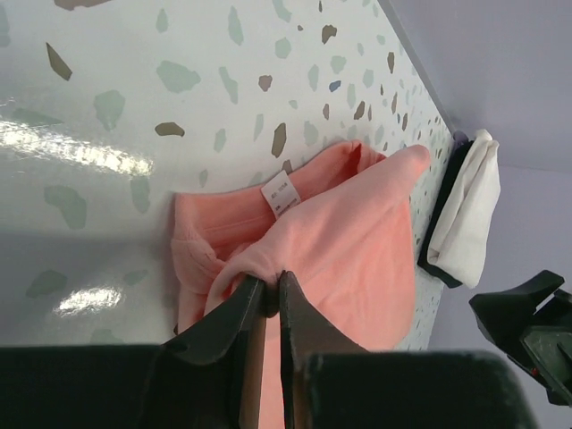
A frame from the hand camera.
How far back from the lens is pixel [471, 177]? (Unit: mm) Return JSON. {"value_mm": 526}
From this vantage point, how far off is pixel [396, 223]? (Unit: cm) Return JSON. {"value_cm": 28.8}
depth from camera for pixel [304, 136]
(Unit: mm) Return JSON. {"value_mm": 225}
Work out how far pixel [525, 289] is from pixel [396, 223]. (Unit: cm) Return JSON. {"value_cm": 18.6}
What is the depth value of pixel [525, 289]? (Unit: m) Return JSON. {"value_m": 0.360}
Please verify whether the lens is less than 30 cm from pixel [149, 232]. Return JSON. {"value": true}
